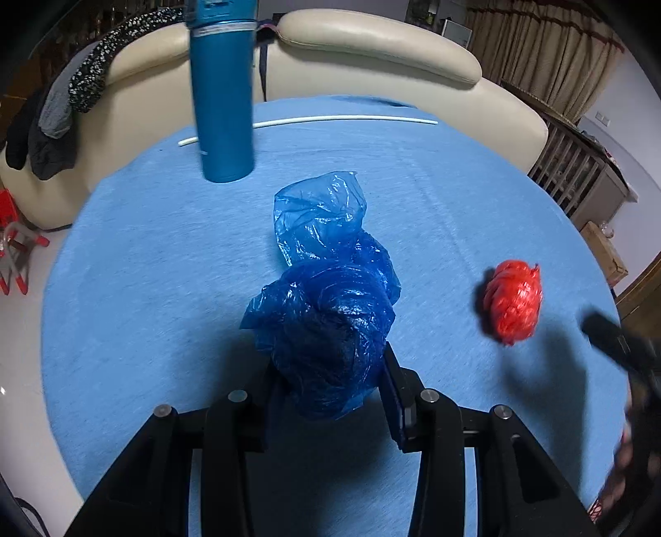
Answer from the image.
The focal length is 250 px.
(1) I need the actual distance from point (143, 365) to point (332, 497), not the on-screen one.
Solution: Around 14.0 centimetres
(2) What's the range from the camera to point (144, 311)?
Solution: Around 14.6 centimetres
(3) How much distance separates the camera from point (231, 193)?
Solution: Around 23.0 centimetres
(4) Depth estimate for point (332, 497), please.
Solution: Around 10.1 centimetres
(5) I need to know which is nearer the camera, point (143, 365) or point (151, 218).
Solution: Point (143, 365)
(6) Compute the depth of point (293, 276) in camera coordinates.
Solution: Around 10.5 centimetres
